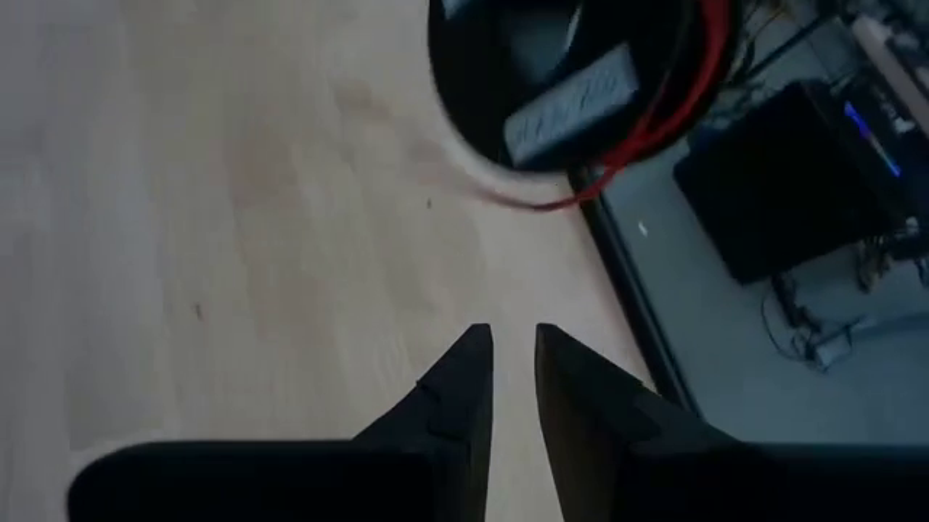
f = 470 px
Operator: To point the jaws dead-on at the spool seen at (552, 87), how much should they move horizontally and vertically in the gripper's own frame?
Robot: Right by 0.8 cm, up by 5.6 cm.
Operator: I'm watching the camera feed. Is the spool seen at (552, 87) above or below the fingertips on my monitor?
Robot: Above.
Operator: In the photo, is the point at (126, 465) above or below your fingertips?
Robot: Below.
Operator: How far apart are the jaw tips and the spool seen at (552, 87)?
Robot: About 5.8 cm.
